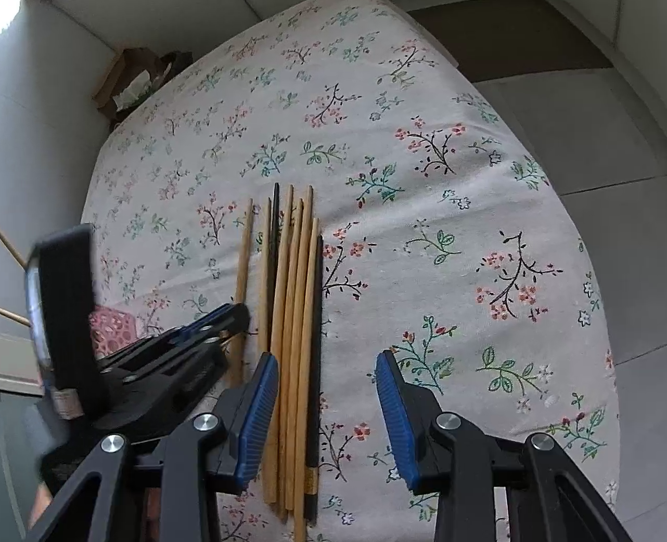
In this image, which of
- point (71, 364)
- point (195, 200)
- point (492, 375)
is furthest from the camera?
point (195, 200)

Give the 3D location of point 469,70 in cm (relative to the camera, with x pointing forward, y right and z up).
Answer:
(57.7, 30.9, 45.8)

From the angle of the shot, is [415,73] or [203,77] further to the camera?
[203,77]

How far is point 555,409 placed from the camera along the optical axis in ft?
0.44

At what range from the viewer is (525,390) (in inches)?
5.71

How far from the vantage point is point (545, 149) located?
47.0cm

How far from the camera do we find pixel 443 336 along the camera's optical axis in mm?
175

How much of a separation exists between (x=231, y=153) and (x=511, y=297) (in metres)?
0.28

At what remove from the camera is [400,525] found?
14.7 centimetres

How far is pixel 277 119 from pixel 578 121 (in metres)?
0.59

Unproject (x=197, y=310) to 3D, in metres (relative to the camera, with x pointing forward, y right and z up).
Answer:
(0.262, -0.119, -0.034)

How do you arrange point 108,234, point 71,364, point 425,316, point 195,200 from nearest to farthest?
point 71,364 < point 425,316 < point 195,200 < point 108,234

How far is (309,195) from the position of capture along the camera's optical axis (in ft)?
0.80

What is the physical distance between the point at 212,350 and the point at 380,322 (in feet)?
0.33

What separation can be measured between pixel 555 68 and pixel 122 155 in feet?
2.96

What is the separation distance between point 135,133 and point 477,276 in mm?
544

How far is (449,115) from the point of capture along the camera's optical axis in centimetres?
21.3

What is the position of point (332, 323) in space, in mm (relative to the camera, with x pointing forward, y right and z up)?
(207, 0, -34)

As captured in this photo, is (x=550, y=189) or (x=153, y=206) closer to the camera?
(x=550, y=189)

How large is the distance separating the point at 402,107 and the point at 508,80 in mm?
525

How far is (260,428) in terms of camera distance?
0.266ft

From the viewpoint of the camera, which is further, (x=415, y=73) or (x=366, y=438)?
(x=415, y=73)

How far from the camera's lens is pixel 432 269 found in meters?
0.19
